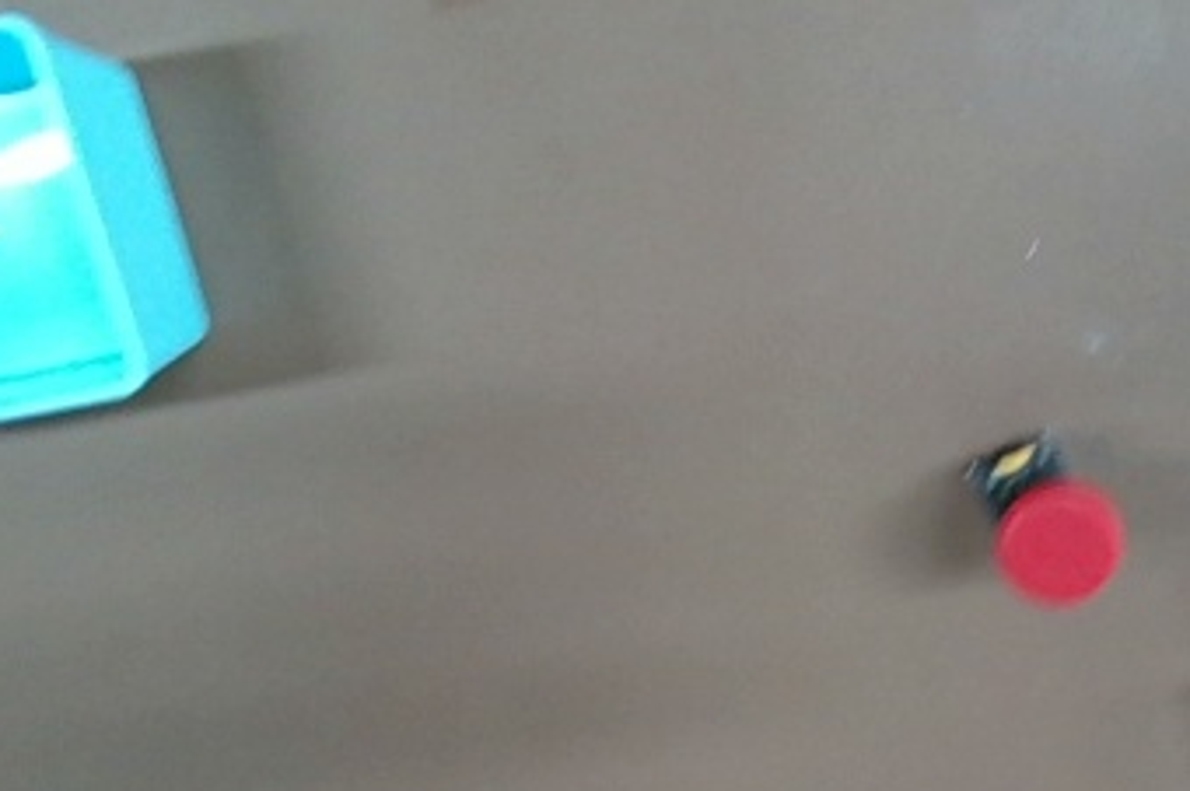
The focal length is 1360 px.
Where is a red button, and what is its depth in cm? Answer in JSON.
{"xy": [1062, 537], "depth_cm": 41.5}
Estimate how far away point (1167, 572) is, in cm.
49.6
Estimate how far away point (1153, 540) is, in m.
0.493
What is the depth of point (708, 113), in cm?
44.8
